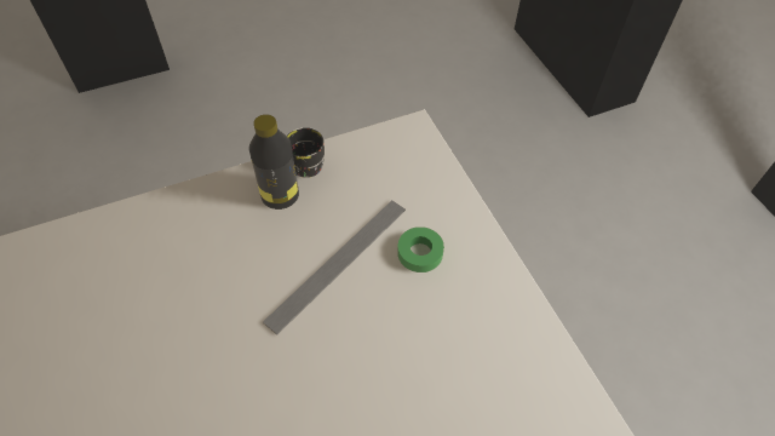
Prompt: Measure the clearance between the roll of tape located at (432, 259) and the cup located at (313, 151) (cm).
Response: 17.5 centimetres

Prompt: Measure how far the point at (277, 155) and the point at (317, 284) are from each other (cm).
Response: 18.3 centimetres

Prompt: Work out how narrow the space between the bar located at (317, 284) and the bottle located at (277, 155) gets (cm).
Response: 11.0 centimetres

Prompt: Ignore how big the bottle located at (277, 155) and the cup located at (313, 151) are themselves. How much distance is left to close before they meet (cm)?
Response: 0.9 centimetres

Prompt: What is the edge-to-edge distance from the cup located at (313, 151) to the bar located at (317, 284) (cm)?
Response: 12.0 centimetres

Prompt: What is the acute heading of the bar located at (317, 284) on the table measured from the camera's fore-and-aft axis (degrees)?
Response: 39°

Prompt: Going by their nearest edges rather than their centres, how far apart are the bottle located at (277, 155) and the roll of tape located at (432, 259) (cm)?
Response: 17.3 centimetres

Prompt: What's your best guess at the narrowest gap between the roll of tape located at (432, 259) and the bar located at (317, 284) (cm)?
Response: 3.1 centimetres

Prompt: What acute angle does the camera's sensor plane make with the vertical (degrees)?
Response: 55°

